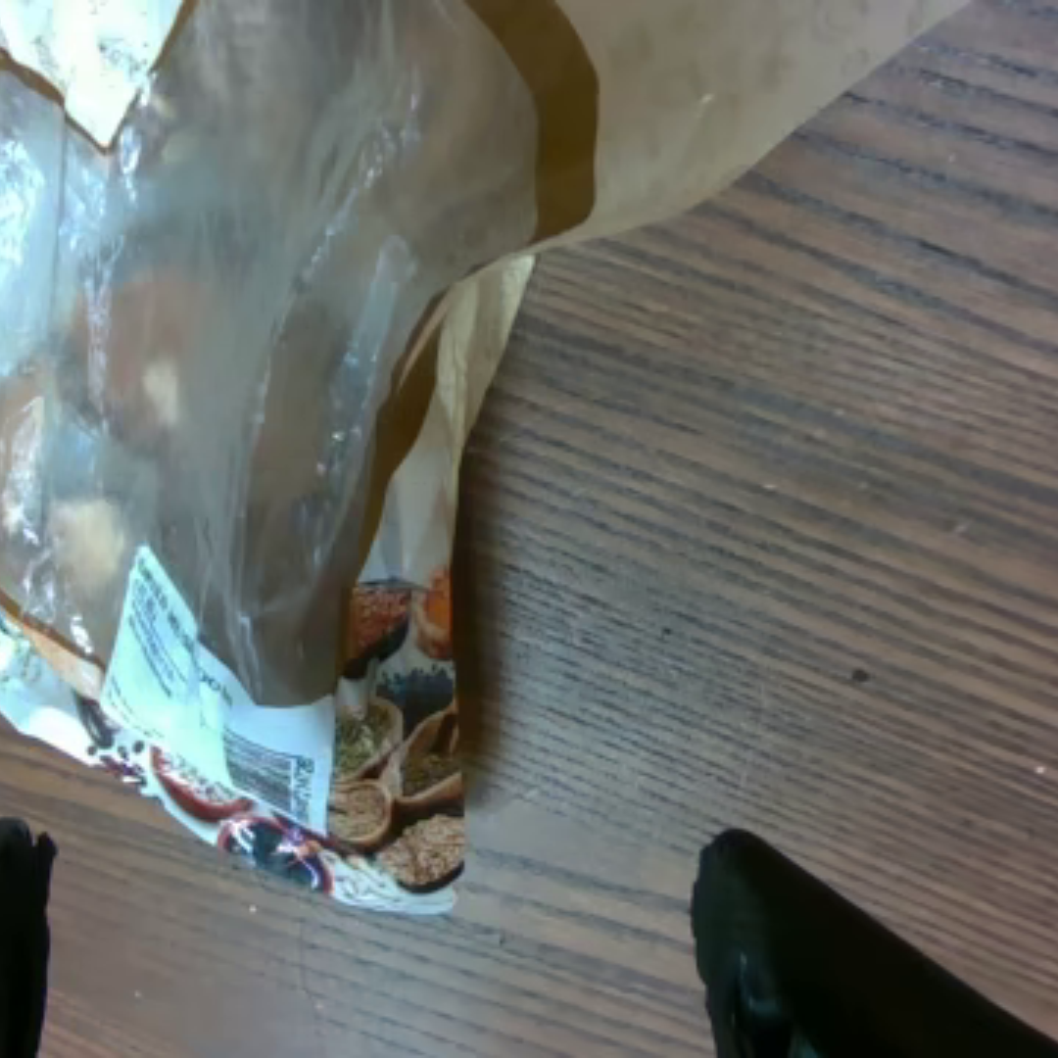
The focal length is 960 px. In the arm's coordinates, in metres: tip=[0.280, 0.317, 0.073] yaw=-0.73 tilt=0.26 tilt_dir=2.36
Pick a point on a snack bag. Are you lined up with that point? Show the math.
Snack bag: at (224, 195)
Where the gripper would land: (516, 545)
Offset right in the picture ≈ -0.032 m
Offset up in the picture ≈ 0.060 m
Picture right, in the arm's axes = (cos(yaw), sin(yaw)) = (cos(-0.73), sin(-0.73)) = (0.745, -0.667)
Picture up, in the arm's axes = (-sin(yaw), cos(yaw)) = (0.667, 0.745)
Move = offset right × picture right + offset up × picture up = -0.032 × (0.745, -0.667) + 0.060 × (0.667, 0.745) = (0.016, 0.066) m
New position = tip + move = (0.280, 0.317) + (0.016, 0.066) = (0.296, 0.383) m
Distance to move = √(0.016² + 0.066²) = 0.068 m
Lined up (within 0.02 m)? 0.068 ≥ 0.02, so no
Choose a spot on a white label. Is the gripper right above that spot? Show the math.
White label: at (260, 747)
Where the gripper would land: (516, 545)
Offset right in the picture ≈ -0.030 m
Offset up in the picture ≈ -0.016 m
Picture right, in the arm's axes = (cos(yaw), sin(yaw)) = (cos(-0.73), sin(-0.73)) = (0.745, -0.667)
Picture up, in the arm's axes = (-sin(yaw), cos(yaw)) = (0.667, 0.745)
Move = offset right × picture right + offset up × picture up = -0.030 × (0.745, -0.667) + (-0.016) × (0.667, 0.745) = (-0.033, 0.008) m
New position = tip + move = (0.280, 0.317) + (-0.033, 0.008) = (0.247, 0.325) m
Distance to move = √((-0.033)² + 0.008²) = 0.034 m
Lined up (within 0.02 m)? 0.034 ≥ 0.02, so no
